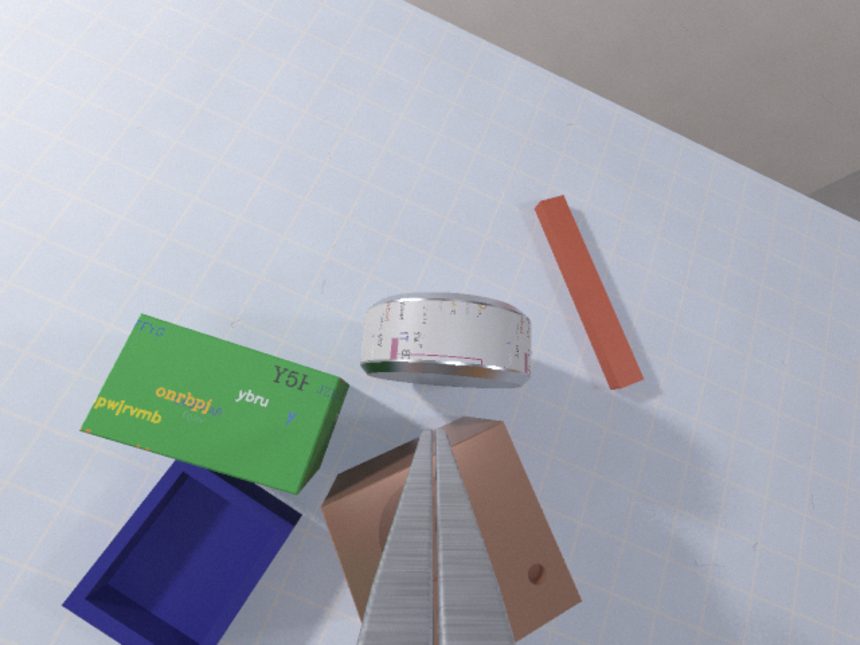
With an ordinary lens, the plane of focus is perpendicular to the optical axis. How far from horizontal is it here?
15 deg.
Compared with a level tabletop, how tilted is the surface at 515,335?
35 deg.
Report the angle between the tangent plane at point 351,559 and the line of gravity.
90 deg.
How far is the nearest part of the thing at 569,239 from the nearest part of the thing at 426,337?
6.6 cm.
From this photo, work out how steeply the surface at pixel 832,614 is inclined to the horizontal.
0 deg.
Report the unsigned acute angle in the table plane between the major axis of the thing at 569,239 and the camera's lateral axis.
71 deg.
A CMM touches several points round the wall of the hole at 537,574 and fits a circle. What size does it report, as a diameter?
0.8 cm.
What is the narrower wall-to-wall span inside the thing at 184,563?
5.4 cm.
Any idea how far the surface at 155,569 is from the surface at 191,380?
11.2 cm.
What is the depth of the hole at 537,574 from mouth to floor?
0.6 cm.
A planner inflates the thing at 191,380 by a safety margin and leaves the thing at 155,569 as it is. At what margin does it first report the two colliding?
0.8 cm.
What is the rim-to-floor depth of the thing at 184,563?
1.5 cm.
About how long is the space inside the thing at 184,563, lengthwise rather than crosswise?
6.3 cm.
